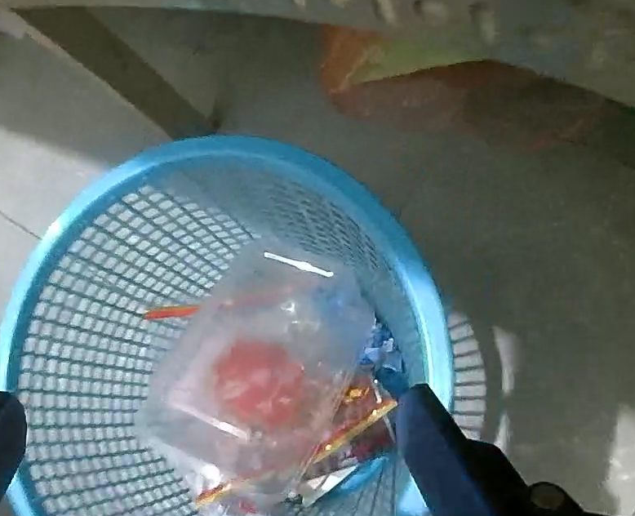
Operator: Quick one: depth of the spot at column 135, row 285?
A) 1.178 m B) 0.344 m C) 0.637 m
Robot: B)
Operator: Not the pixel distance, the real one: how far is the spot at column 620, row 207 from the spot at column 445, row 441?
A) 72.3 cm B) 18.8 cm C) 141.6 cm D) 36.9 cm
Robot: D)
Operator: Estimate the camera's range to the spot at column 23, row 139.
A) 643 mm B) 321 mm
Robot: A)
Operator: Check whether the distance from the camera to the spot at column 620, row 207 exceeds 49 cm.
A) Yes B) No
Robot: B)
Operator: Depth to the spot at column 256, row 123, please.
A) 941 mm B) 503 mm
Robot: B)
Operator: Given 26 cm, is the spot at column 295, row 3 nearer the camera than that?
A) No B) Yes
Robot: B)
